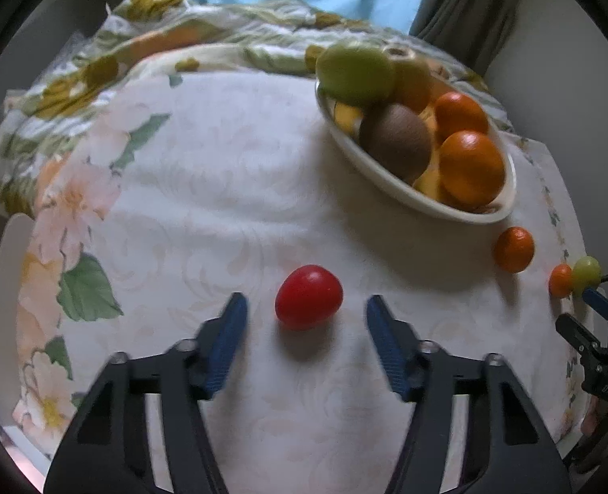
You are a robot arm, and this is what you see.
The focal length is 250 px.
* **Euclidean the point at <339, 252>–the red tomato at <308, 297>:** 4.4 centimeters
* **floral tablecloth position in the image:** <213, 183>
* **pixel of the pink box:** Not found
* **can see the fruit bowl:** Yes
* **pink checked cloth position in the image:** Not in this picture
